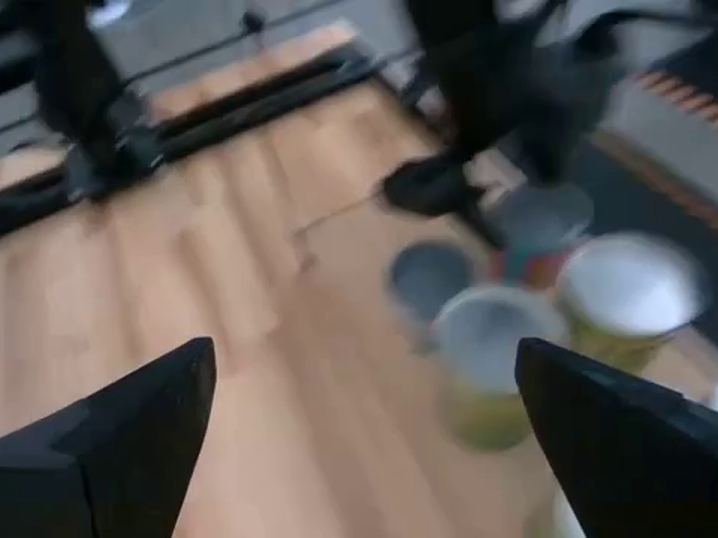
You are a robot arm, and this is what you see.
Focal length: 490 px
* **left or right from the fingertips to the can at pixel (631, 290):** right
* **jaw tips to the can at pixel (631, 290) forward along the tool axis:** 6.3 inches
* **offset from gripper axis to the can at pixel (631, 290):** right by 6.3 inches / down by 2.0 inches
